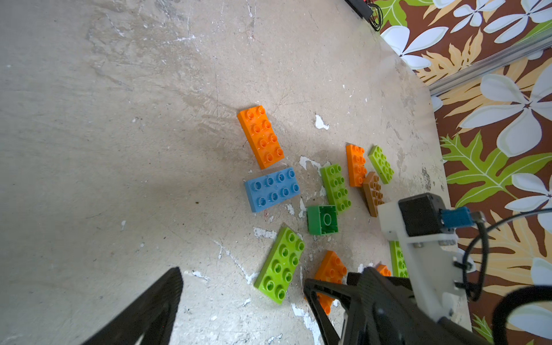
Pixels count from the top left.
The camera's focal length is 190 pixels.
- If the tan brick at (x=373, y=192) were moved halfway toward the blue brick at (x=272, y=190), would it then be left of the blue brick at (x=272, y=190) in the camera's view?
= no
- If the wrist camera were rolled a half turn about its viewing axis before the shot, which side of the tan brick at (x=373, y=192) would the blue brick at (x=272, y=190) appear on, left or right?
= right
